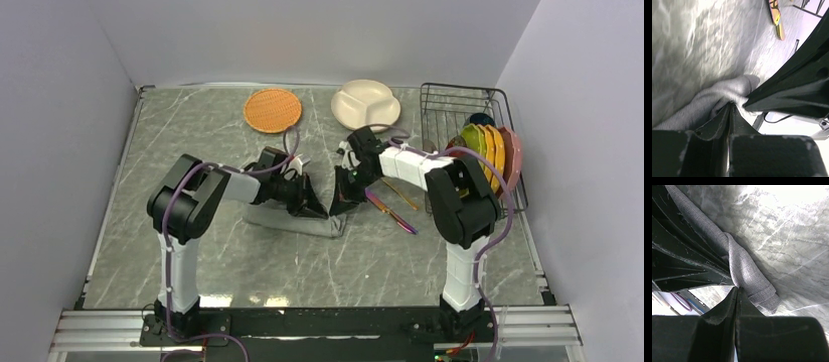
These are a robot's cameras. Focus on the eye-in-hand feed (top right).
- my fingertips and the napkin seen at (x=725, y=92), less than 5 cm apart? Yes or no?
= yes
